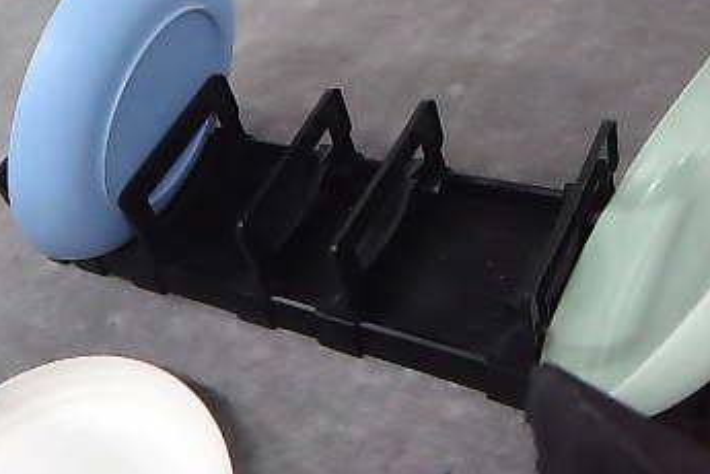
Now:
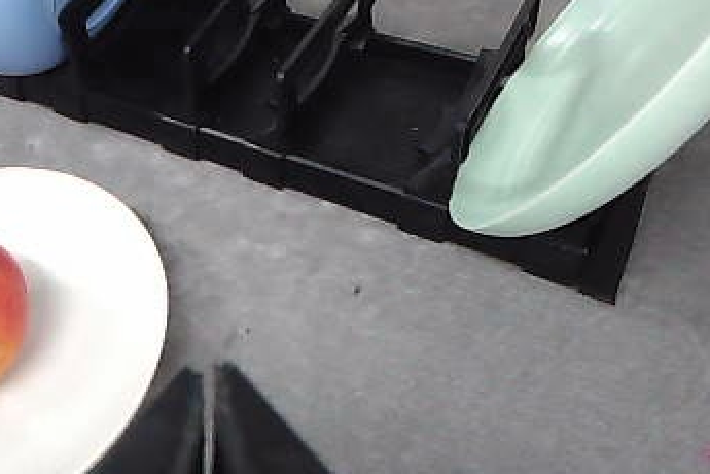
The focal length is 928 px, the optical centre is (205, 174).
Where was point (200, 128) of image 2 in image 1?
[271, 297]
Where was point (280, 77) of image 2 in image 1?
[333, 248]
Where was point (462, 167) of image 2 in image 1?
[550, 329]
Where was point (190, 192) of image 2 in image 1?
[267, 366]
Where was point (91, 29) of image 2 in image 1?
[155, 204]
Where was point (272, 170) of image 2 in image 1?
[348, 337]
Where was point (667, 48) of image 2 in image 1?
out of view
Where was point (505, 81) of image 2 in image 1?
[593, 220]
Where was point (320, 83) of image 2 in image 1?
[392, 236]
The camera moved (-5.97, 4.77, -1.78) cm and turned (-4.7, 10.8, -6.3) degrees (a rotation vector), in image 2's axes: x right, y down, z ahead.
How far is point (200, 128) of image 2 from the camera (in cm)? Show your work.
Same point in image 1: (271, 297)
Lens distortion: small
Corrected for the turn = (271, 297) rotated by (4.7, -10.8, 6.3) degrees = (86, 217)
Parallax in x = 86 - 200 = -114 px
Pixels from centre = 86 - 205 = -119 px
Depth = (focal length * move right - pixels from centre * move ahead) / parallax = (928 * (-5.97) - (-119) * (-1.78)) / (-114) = (-5540.16 - 211.82) / (-114) = -5751.98 / (-114) = 50.5 cm
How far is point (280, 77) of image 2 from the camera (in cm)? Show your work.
Same point in image 1: (333, 248)
Lens distortion: small
Corrected for the turn = (333, 248) rotated by (4.7, -10.8, 6.3) degrees = (153, 175)
Parallax in x = 153 - 280 = -127 px
Pixels from centre = 153 - 205 = -52 px
Depth = (focal length * move right - pixels from centre * move ahead) / parallax = (928 * (-5.97) - (-52) * (-1.78)) / (-127) = (-5540.16 - 92.56) / (-127) = -5632.72 / (-127) = 44.4 cm
